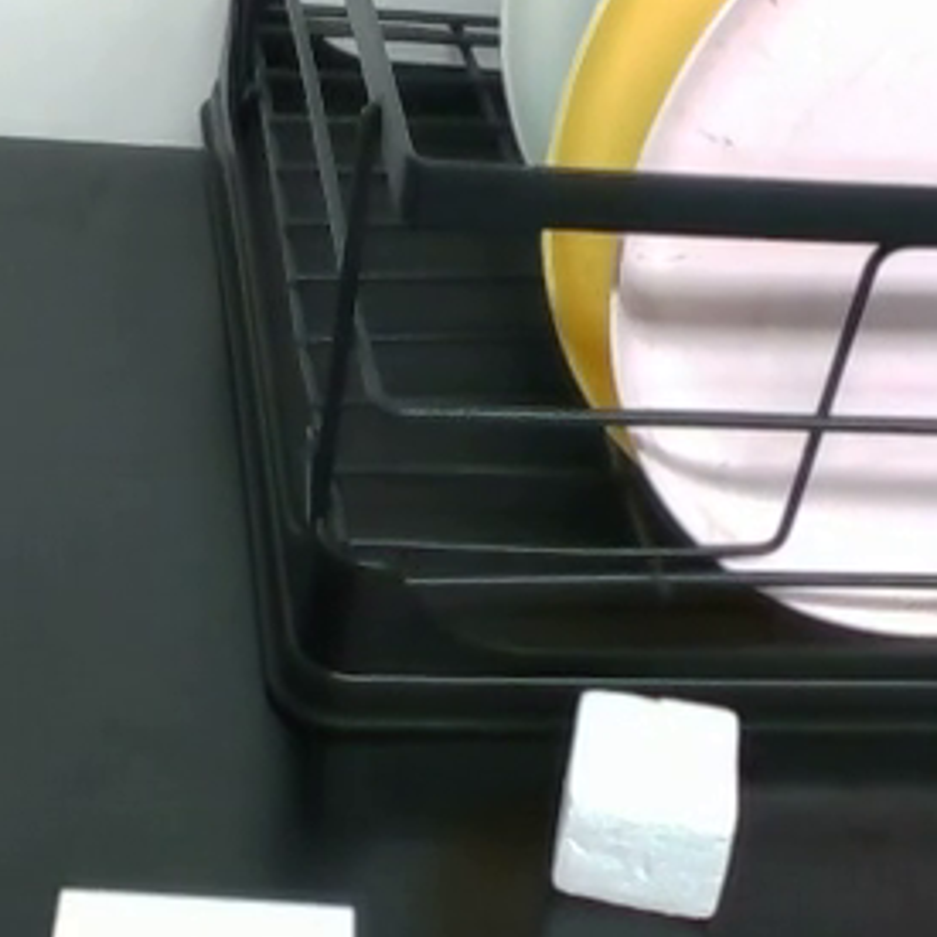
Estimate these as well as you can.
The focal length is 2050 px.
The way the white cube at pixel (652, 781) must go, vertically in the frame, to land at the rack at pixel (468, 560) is up.
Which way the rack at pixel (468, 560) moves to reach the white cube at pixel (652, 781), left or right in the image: right.
